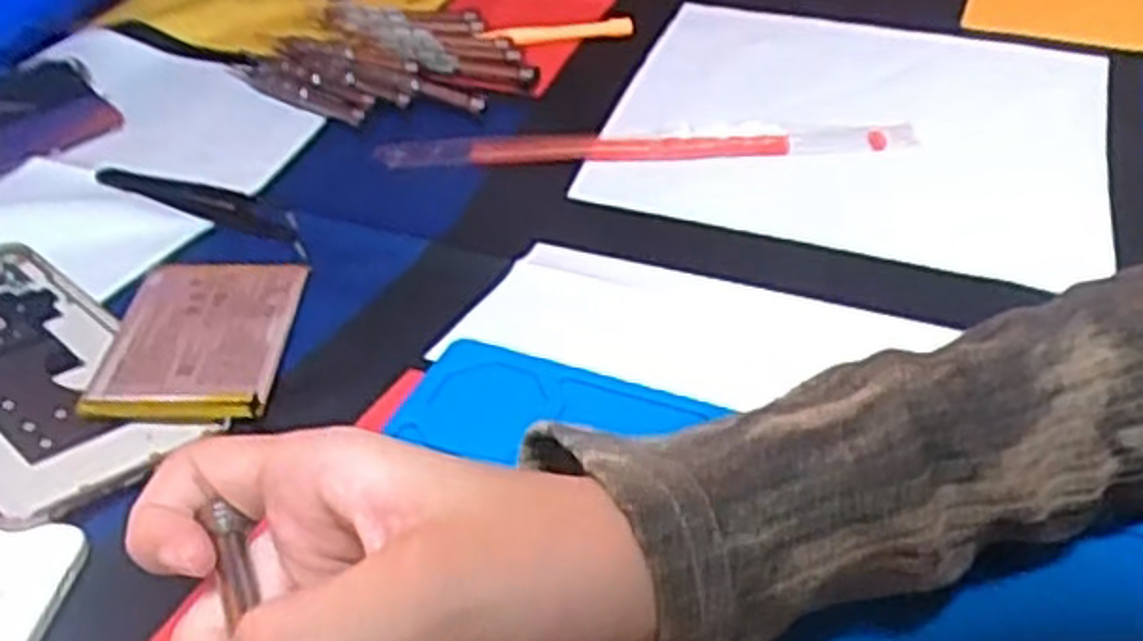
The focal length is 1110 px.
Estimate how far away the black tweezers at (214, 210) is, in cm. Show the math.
Edge pixels: (96, 171), (307, 253)
Physical span across the view ~ 9.1 cm
Span in the image = sqrt((307 - 96)**2 + (253 - 171)**2) = 226 px
Depth = focal length * physical span / span in the image = 1110 * 9.1 / 226 = 44.7 cm
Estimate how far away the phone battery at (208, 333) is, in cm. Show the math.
Edge pixels: (77, 413), (309, 268)
Physical span across the view ~ 9.4 cm
Span in the image = sqrt((309 - 77)**2 + (413 - 268)**2) = 274 px
Depth = focal length * physical span / span in the image = 1110 * 9.4 / 274 = 38.1 cm
